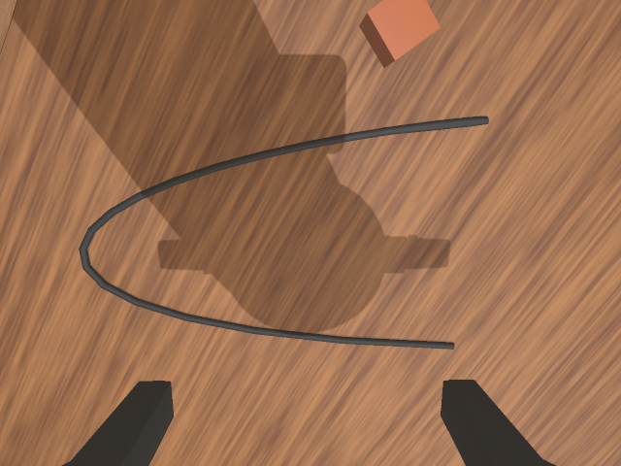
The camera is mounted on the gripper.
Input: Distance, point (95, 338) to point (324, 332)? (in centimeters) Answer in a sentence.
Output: Measured in 3D, the distance from point (95, 338) to point (324, 332) is 18.2 cm.
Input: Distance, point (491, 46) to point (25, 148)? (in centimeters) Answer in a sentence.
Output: Measured in 3D, the distance from point (491, 46) to point (25, 148) is 31.9 cm.
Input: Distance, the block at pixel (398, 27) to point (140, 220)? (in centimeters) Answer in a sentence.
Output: Measured in 3D, the distance from the block at pixel (398, 27) to point (140, 220) is 21.2 cm.
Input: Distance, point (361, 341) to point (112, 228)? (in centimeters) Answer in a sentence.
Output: Measured in 3D, the distance from point (361, 341) to point (112, 228) is 20.7 cm.
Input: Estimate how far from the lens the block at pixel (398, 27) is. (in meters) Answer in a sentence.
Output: Along the camera's viewing axis, the block at pixel (398, 27) is 0.213 m out.
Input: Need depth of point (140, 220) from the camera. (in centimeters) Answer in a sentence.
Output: Point (140, 220) is at a depth of 27.1 cm.
